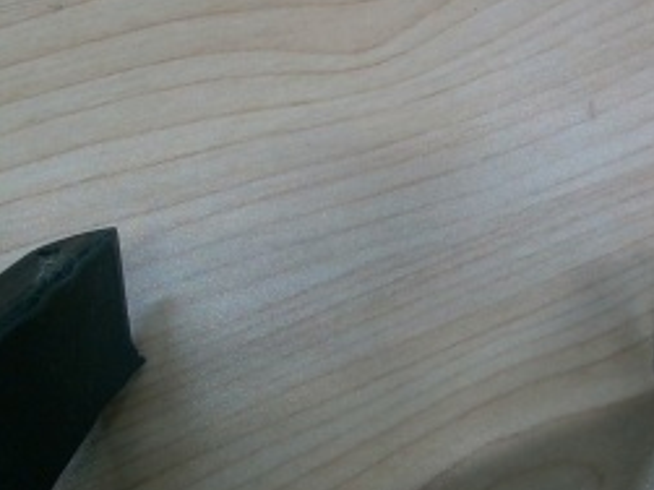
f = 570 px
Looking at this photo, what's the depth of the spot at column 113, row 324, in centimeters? It's 8.2 cm away.
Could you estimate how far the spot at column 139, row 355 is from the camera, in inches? Looks like 3.9 in.
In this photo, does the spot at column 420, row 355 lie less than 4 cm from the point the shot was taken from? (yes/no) no
